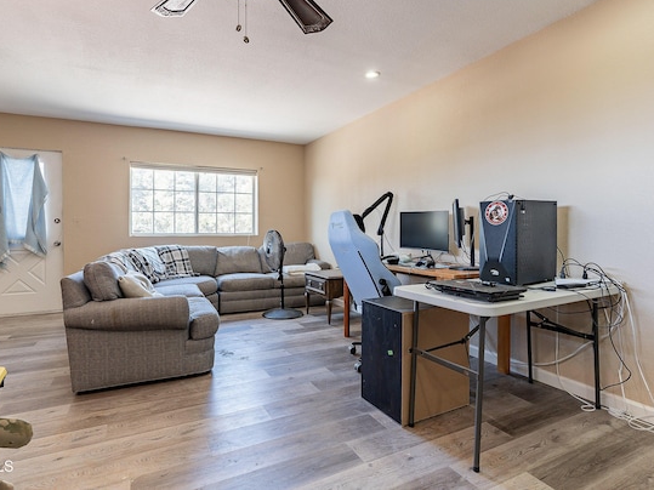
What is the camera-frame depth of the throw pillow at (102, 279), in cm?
257.0
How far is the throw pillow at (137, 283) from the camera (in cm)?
266.0
